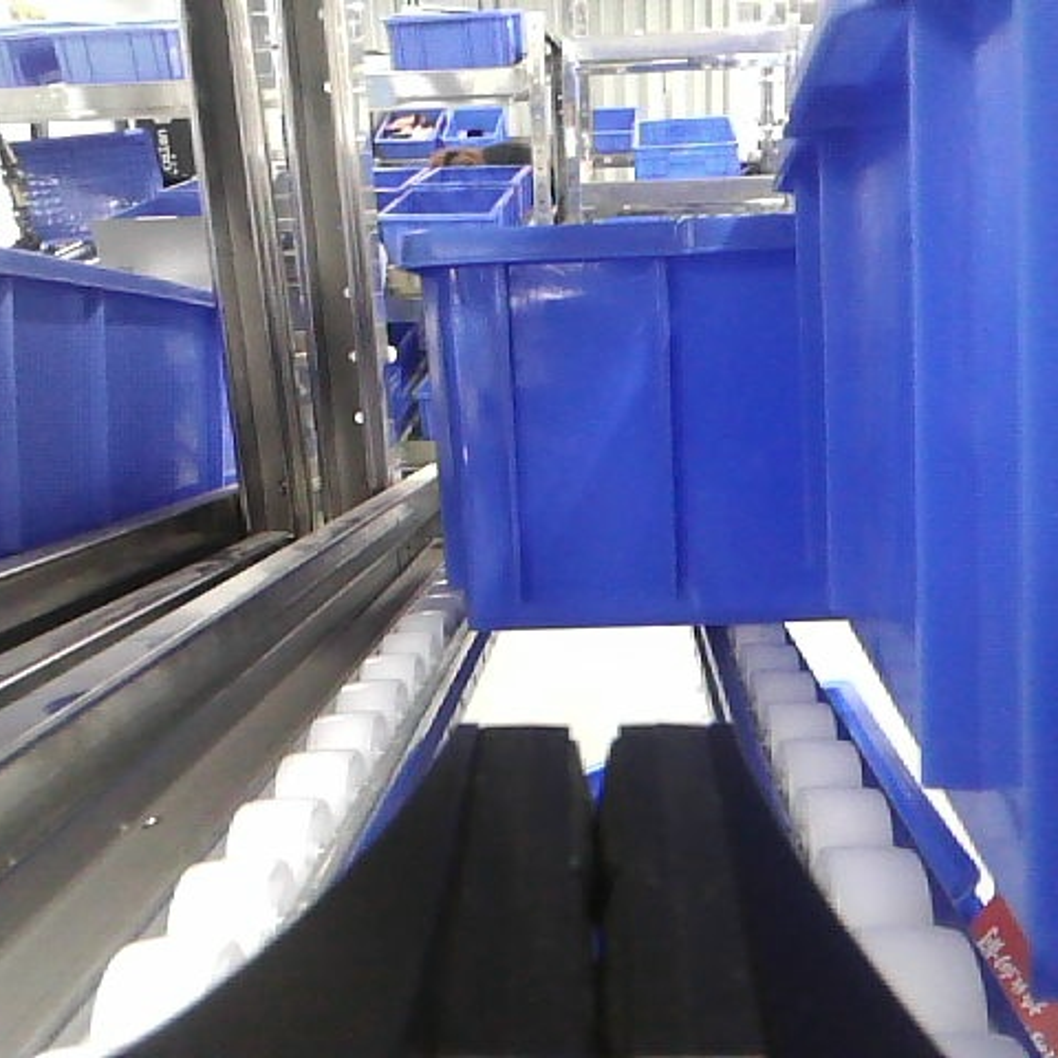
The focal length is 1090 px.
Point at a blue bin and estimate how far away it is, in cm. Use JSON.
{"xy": [631, 395], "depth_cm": 45.5}
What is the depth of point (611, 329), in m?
0.463
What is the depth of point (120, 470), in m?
0.794
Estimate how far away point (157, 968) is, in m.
0.278
